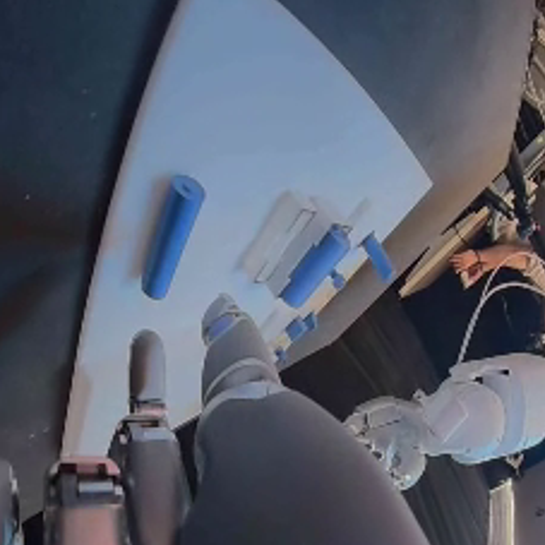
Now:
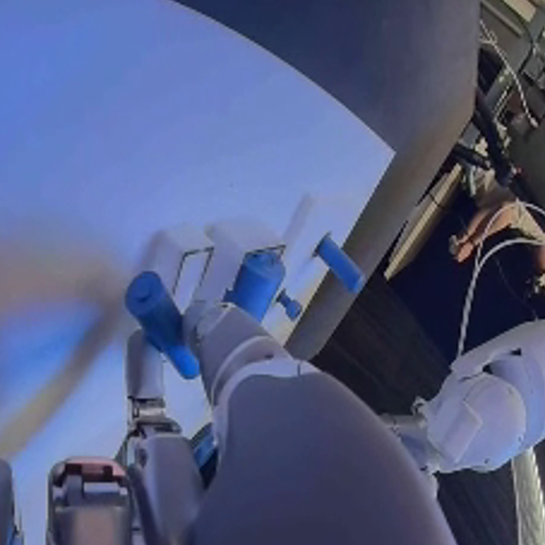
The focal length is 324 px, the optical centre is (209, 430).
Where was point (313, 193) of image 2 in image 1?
[371, 197]
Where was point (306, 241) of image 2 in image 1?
[359, 231]
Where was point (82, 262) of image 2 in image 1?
[249, 189]
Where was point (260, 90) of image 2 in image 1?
[364, 123]
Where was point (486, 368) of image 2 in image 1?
[478, 378]
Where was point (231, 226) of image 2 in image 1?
[323, 202]
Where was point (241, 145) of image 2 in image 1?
[344, 152]
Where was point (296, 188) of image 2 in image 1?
[363, 190]
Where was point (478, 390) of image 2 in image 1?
[469, 391]
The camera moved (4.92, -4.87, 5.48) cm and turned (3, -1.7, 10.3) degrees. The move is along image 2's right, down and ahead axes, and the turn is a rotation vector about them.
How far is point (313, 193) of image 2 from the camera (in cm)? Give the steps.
In image 1: (371, 197)
Lens distortion: too large to triangulate
Estimated depth ~ 17.8 cm
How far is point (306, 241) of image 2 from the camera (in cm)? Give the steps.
In image 1: (359, 231)
Lens distortion: too large to triangulate
Estimated depth ~ 21.7 cm
